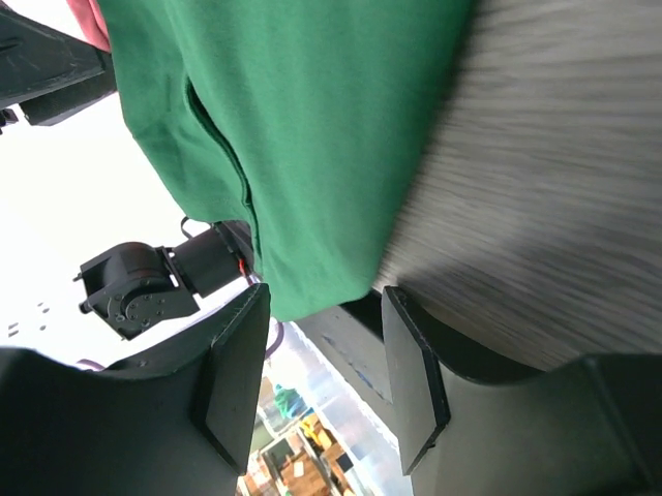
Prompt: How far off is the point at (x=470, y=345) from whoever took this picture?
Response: Approx. 0.09m.

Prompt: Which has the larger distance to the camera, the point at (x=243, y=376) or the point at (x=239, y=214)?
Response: The point at (x=239, y=214).

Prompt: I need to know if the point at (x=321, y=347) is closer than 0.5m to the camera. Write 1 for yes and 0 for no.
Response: 1

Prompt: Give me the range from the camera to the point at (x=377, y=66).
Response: Approx. 0.08m.

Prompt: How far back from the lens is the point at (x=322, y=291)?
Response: Approx. 0.20m.

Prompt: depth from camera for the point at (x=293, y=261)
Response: Approx. 0.20m.

